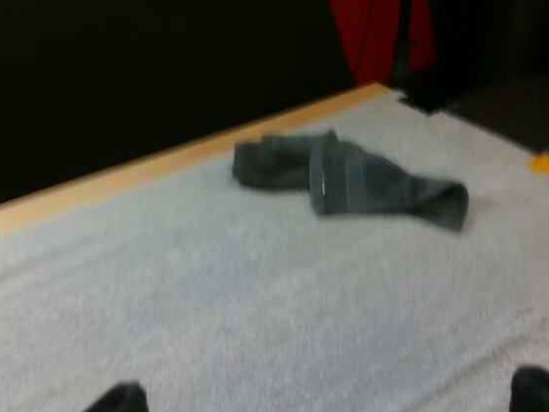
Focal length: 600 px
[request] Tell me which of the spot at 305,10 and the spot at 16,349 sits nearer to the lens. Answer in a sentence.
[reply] The spot at 16,349 sits closer.
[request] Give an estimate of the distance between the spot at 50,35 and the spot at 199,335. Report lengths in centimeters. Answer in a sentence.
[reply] It comes to 57.0 centimeters.
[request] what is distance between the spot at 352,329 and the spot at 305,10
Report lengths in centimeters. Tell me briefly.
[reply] Just about 73.6 centimeters.
